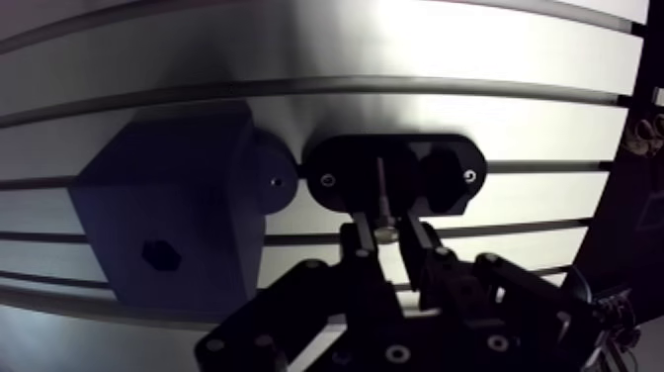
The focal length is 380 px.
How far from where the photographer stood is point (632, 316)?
1.555 meters

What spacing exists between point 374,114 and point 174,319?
22.1 cm

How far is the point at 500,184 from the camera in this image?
0.222 m

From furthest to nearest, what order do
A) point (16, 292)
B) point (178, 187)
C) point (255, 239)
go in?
1. point (16, 292)
2. point (255, 239)
3. point (178, 187)

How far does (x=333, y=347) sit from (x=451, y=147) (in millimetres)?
141

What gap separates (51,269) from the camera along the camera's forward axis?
26.4 cm

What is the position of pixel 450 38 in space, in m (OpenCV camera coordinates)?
(0.067, -0.077, 0.174)

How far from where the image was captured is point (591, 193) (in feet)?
0.740

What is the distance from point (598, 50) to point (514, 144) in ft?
0.274

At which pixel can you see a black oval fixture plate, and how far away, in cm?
(341,158), 20.3 cm

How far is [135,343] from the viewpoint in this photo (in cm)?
29.3

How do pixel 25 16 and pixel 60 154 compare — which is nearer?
pixel 25 16

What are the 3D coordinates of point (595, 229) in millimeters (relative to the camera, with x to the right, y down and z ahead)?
(1379, 194, 1509)

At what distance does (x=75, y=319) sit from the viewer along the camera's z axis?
0.278m

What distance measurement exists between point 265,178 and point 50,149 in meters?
0.148

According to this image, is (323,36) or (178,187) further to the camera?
(323,36)

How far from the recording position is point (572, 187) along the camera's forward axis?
0.223 metres

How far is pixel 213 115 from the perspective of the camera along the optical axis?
0.194 m
